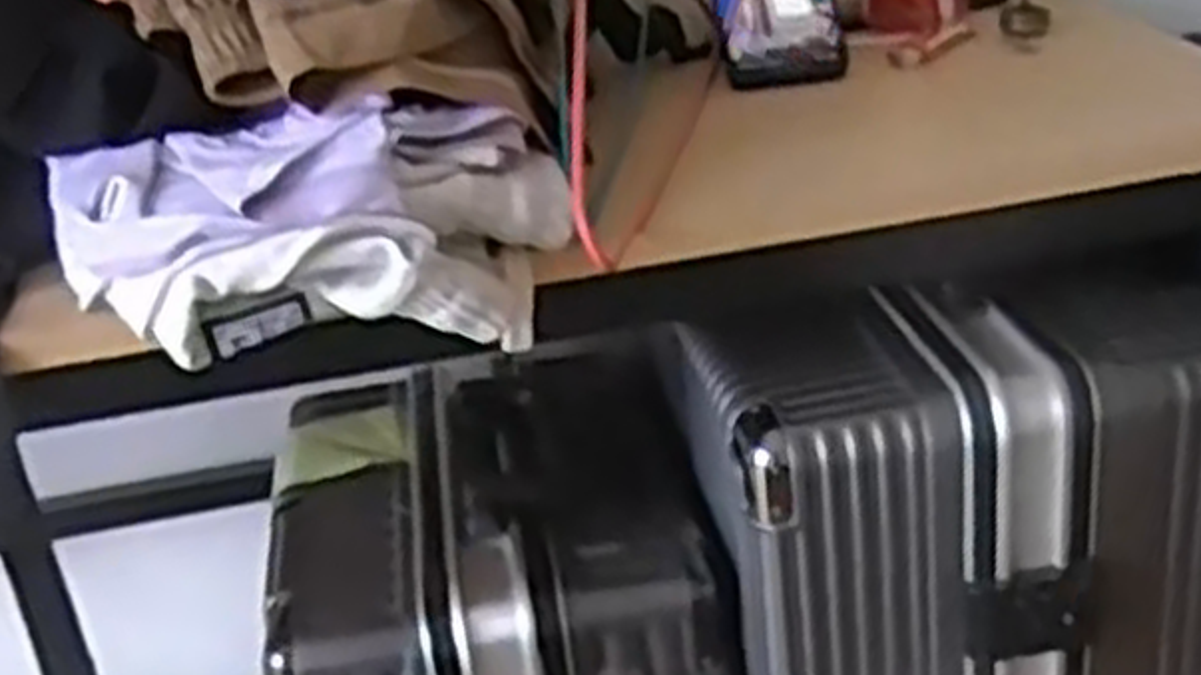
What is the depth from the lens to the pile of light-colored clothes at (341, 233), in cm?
69.4
